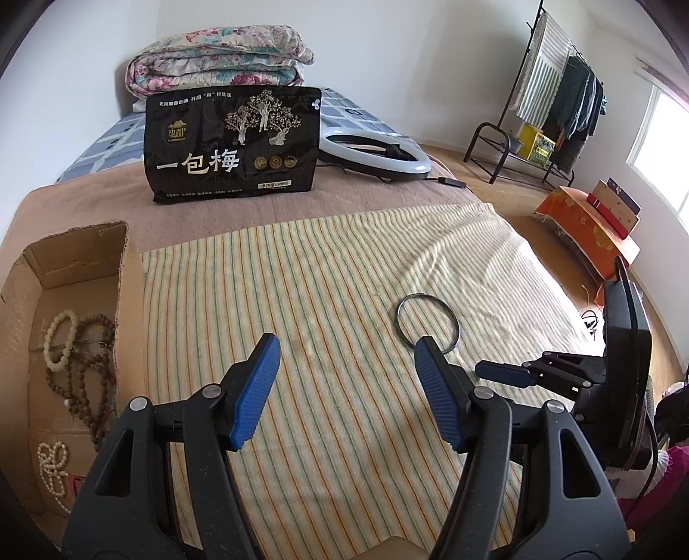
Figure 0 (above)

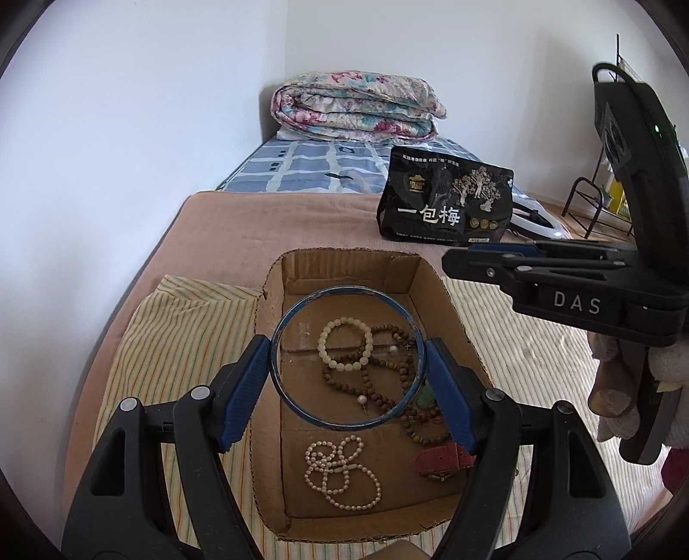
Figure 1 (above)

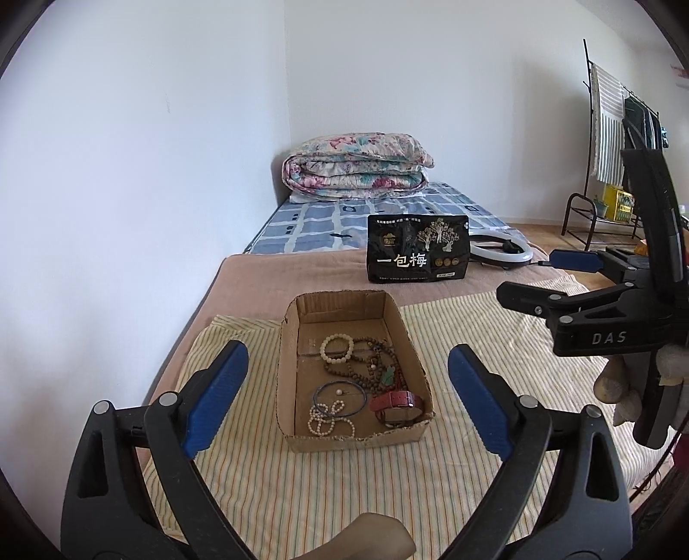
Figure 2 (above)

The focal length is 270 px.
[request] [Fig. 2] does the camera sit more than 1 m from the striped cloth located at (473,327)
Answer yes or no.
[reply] no
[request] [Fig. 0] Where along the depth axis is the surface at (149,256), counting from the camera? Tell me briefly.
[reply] Estimated at 0.224 m.
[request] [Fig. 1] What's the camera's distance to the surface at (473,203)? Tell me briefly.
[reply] Somewhere near 0.402 m.
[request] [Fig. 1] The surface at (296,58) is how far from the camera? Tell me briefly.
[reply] 1.111 m or so.
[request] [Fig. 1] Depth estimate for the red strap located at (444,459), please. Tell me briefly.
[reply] The depth is 0.133 m.
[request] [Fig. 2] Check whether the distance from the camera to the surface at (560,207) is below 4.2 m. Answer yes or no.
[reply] yes
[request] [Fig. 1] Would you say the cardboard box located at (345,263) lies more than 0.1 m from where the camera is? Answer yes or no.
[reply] yes
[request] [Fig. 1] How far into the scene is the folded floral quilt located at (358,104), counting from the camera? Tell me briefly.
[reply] Around 0.931 m.
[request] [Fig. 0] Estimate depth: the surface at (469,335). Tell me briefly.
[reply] It's roughly 0.243 m from the lens.
